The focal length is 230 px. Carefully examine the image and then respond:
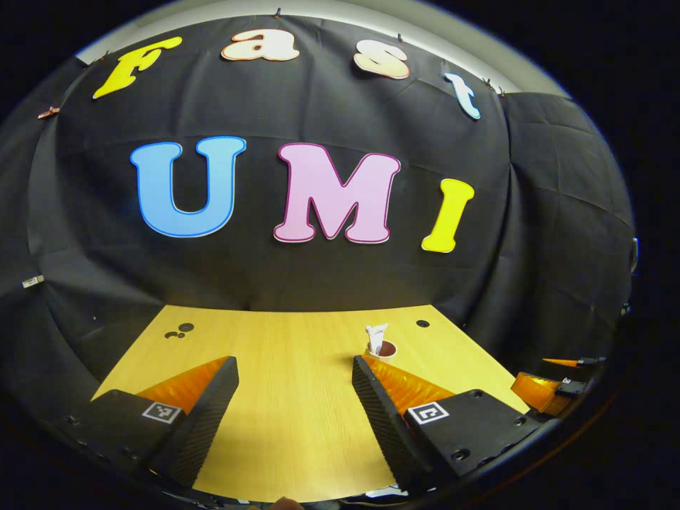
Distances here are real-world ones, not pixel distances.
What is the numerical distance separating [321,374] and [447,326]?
533 millimetres

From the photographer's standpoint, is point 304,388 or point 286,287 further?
point 286,287

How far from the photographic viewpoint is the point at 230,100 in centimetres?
41.7

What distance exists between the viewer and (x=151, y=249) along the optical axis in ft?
1.667

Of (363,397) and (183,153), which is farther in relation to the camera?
(183,153)

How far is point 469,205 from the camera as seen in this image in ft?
2.471

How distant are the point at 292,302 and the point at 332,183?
462 mm

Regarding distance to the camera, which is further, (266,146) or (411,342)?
(411,342)

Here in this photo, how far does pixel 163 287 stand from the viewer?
0.580 m

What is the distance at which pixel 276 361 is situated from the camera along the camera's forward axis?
0.524 metres

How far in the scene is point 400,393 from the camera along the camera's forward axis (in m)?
0.099

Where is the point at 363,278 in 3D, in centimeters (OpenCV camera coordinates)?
(8.3, 8.9, 77.6)

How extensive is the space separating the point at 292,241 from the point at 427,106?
0.692 metres

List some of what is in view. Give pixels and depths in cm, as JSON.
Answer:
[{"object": "cup", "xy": [382, 350], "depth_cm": 53.5}]

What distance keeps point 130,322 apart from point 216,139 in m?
0.760

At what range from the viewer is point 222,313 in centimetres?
70.1

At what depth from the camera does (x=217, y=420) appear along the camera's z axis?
7.6 centimetres

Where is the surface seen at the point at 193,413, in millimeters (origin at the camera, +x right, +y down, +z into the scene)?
(-59, 80, 60)
